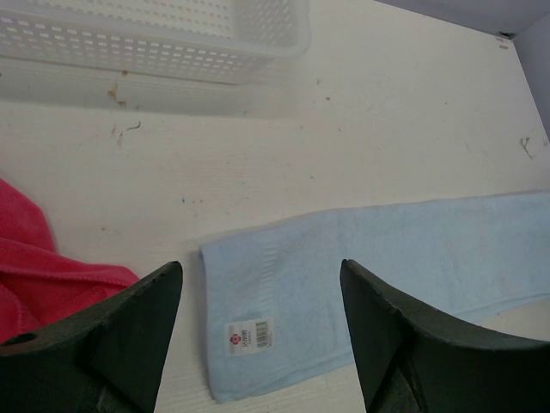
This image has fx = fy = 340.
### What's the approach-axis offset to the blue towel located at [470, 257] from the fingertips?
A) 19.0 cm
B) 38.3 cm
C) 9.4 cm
A

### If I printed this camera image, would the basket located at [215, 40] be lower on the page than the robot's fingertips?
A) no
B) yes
A

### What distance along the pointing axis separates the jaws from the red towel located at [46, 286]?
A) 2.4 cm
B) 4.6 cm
B

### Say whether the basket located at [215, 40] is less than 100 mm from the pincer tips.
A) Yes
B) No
B

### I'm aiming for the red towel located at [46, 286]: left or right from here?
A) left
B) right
A

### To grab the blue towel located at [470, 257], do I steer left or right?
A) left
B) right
B

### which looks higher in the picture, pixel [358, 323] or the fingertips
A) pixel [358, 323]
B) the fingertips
B

